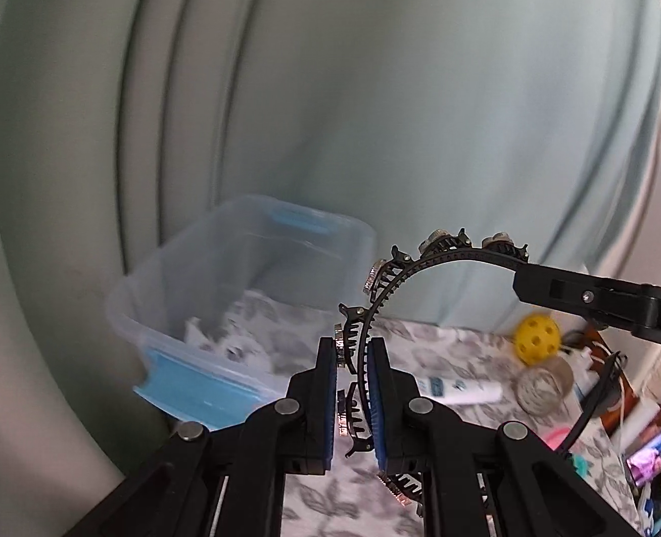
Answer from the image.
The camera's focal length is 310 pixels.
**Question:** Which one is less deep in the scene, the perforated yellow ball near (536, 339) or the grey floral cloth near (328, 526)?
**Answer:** grey floral cloth

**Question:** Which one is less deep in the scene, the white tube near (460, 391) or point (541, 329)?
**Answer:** white tube near (460, 391)

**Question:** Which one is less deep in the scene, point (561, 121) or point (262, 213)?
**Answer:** point (561, 121)

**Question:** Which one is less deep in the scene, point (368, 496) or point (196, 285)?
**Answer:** point (368, 496)

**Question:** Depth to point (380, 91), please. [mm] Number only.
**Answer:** 323

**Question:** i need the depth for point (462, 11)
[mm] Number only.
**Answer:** 244

